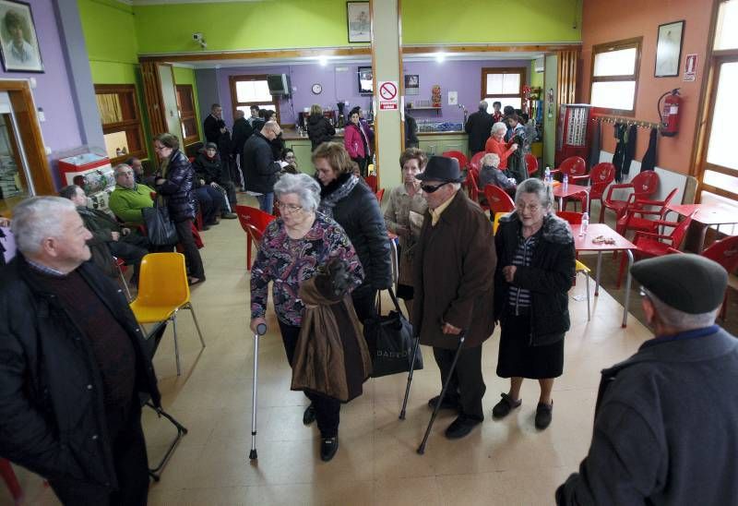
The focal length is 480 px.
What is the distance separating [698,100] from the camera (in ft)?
18.7

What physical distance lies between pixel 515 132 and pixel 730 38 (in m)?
3.34

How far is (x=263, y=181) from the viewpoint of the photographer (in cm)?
591

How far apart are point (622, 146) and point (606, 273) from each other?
10.6 feet

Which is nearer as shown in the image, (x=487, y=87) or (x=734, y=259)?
(x=734, y=259)

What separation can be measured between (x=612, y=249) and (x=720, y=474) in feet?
9.49

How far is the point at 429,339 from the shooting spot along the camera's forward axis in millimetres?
2525

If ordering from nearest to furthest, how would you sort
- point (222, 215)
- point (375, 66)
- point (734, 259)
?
point (734, 259) < point (375, 66) < point (222, 215)

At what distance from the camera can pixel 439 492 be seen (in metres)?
2.40

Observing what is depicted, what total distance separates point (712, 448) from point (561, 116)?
30.0ft

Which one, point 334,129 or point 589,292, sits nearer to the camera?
point 589,292

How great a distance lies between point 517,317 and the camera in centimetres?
255

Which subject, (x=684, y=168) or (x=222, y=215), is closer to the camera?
(x=684, y=168)

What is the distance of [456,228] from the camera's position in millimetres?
2279

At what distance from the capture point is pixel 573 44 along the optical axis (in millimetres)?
8883

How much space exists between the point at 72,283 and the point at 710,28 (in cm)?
673

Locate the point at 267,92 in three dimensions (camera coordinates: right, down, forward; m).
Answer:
(-2.66, -4.17, 12.50)

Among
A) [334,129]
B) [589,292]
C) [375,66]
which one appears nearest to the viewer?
[589,292]

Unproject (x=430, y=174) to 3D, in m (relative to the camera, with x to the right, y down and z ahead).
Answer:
(0.30, -0.38, 2.31)

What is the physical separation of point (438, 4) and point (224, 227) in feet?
18.3

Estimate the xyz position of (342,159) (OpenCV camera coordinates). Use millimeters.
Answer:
(-156, -554, 2838)

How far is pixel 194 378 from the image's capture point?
349 cm

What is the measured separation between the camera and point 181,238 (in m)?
4.95
